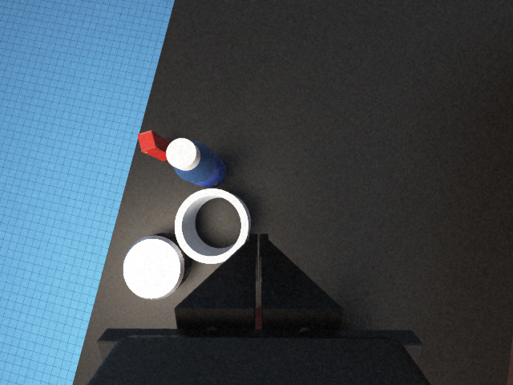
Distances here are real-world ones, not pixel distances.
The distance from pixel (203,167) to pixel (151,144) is 9.3 cm.
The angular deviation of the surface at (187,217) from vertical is 0 deg.
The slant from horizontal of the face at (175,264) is 0 deg.
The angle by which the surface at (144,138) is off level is 0 deg.
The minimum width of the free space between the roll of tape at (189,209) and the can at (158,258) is 1.1 cm.
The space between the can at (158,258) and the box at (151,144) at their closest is 11.0 cm.
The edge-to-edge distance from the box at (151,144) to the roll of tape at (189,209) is 7.6 cm.
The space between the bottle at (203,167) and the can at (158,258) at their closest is 8.3 cm.
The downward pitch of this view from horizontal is 85 deg.
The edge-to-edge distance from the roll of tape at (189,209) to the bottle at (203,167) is 0.7 cm.
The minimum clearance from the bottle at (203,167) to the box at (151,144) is 3.8 cm.
